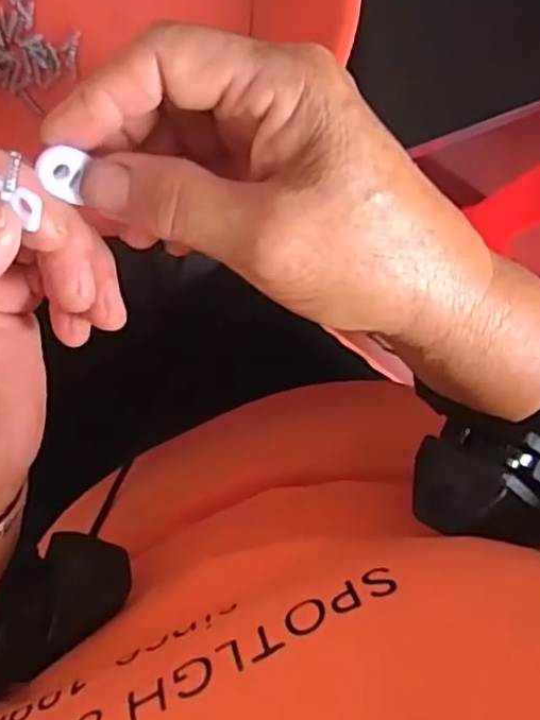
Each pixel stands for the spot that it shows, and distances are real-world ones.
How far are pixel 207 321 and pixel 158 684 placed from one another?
23.7 cm

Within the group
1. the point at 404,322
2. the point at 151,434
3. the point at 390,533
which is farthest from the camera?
the point at 151,434

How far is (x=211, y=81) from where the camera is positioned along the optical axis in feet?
0.632

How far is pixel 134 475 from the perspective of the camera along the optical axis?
380mm

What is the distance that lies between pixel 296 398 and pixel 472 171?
0.712 metres

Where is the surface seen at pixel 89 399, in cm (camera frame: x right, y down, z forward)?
(-9.9, 2.2, 39.5)

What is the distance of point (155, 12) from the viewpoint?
30.5 cm

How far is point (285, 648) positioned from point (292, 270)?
4.02 inches

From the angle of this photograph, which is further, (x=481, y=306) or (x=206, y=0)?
(x=206, y=0)

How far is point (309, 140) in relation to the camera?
0.191 meters

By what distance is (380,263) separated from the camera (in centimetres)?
19.9

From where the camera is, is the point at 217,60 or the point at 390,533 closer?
the point at 217,60

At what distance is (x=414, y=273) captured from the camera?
20.5 centimetres

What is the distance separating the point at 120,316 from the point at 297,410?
0.562ft

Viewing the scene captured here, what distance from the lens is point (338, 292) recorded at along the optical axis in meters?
0.202

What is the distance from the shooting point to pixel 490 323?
220 millimetres

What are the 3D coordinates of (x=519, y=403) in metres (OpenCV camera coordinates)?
(0.083, 0.014, 0.240)

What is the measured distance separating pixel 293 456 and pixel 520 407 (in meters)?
0.128

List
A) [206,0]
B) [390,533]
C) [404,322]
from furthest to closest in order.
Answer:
[206,0]
[390,533]
[404,322]

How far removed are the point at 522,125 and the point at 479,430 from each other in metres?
0.813

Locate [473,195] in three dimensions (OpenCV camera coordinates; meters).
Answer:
(0.287, -0.232, 1.001)

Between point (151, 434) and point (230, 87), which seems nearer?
point (230, 87)

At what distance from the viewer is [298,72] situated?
0.190m
